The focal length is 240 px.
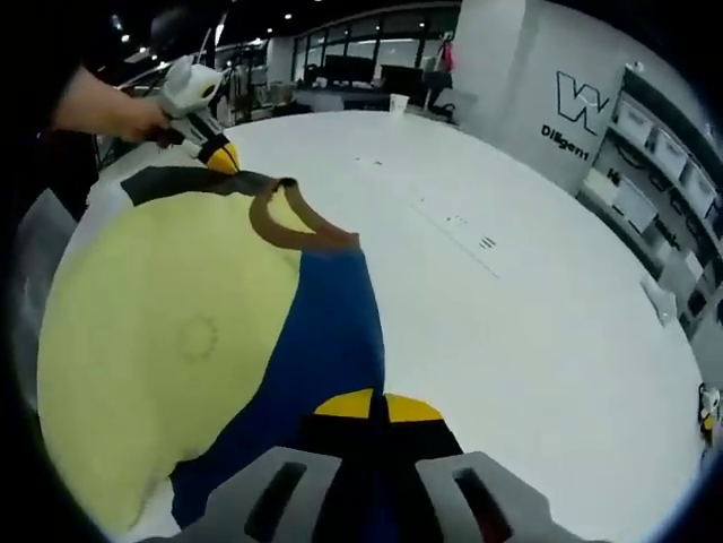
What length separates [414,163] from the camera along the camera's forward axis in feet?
1.17

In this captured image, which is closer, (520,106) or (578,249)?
(578,249)

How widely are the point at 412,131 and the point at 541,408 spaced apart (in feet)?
2.12

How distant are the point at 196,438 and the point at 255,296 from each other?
0.10 metres

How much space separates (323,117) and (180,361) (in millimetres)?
709

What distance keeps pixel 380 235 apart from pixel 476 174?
0.956 ft

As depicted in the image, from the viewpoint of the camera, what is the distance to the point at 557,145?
1.43 meters

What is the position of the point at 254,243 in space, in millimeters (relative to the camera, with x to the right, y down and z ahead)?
(-99, -32, 180)

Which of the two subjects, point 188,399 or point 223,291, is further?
point 223,291

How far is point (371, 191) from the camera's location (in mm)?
264

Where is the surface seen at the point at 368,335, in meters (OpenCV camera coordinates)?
(-0.003, 0.031, 0.140)

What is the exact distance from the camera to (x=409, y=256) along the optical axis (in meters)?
0.20

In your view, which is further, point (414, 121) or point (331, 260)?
point (414, 121)

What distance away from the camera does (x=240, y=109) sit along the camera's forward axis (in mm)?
2934

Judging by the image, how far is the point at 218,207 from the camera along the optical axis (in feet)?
0.69

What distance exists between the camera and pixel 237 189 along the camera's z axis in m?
0.24

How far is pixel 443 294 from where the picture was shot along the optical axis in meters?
0.17

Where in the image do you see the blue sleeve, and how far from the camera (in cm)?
(322,339), 13.3 cm
